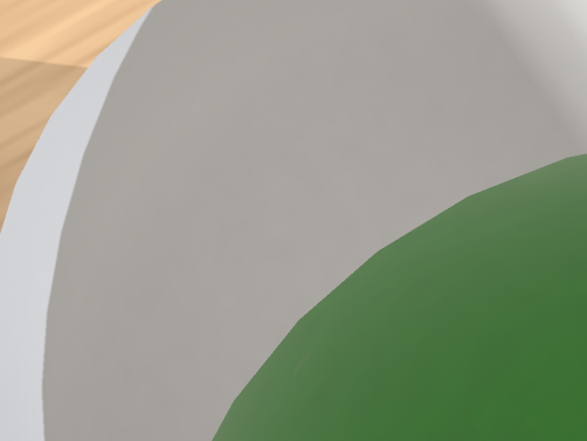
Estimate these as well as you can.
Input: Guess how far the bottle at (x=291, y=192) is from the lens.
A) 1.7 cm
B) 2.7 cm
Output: B)
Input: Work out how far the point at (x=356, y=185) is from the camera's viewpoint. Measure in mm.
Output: 26 mm.
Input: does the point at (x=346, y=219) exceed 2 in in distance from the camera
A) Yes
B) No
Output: B)
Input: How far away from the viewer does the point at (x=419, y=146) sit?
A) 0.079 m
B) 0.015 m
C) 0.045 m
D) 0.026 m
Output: D)
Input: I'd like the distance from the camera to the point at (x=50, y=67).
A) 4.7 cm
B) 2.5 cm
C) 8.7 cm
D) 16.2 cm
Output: D)
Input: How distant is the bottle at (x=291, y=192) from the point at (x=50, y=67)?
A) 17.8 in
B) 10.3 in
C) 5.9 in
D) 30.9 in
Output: C)
